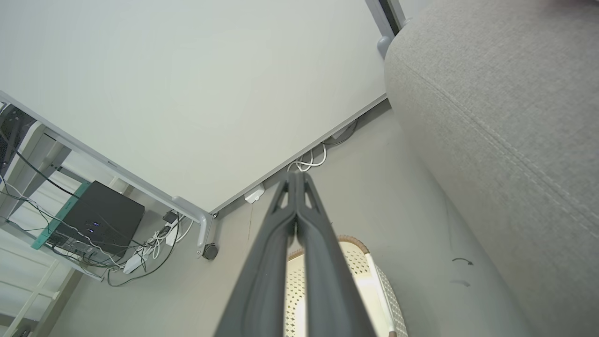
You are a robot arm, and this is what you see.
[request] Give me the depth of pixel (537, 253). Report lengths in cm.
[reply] 15.7 centimeters
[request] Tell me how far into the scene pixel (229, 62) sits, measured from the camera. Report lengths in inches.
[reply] 25.1 inches
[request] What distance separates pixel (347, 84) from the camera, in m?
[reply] 0.715 meters
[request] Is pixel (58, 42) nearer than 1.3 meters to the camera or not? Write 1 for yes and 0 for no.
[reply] 1
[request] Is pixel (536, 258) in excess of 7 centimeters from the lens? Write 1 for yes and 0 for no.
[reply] 1
